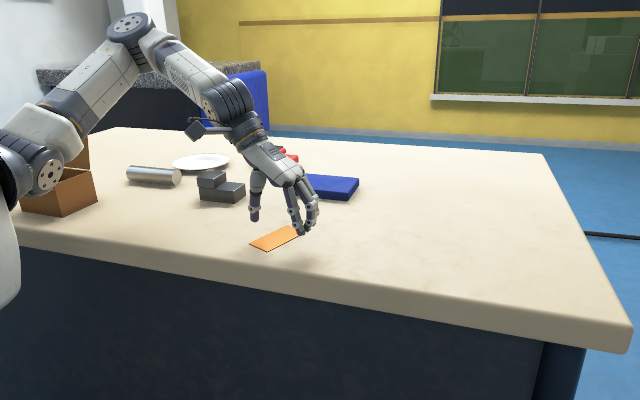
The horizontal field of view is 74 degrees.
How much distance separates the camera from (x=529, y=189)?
3.313ft

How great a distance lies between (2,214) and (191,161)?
0.635 metres

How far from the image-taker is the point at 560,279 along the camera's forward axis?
65.3 cm

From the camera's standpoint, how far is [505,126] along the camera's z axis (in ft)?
14.466

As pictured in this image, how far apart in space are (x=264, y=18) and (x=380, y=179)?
4.301 meters

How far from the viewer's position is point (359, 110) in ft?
15.859

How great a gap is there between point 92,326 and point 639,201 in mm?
3408

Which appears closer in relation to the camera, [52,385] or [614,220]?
[52,385]

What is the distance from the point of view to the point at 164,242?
791 millimetres

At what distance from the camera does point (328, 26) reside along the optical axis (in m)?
4.610

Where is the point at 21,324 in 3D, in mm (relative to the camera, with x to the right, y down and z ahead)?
(-756, 315, 1083)

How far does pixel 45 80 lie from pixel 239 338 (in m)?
4.080

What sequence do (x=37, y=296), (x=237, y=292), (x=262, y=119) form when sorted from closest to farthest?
1. (x=237, y=292)
2. (x=37, y=296)
3. (x=262, y=119)

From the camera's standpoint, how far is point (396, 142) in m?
4.614

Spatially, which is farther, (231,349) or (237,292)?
(231,349)

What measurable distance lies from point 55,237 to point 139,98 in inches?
127.23

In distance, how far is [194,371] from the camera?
0.934m

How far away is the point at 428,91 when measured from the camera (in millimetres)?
4525

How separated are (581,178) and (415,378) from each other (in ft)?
10.994

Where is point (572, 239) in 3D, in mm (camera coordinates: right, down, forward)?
(456, 71, 773)

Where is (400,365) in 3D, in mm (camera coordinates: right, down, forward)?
(141, 290, 749)

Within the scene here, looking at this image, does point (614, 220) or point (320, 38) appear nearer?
point (614, 220)

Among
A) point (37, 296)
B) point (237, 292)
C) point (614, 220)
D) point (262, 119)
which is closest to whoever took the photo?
point (237, 292)
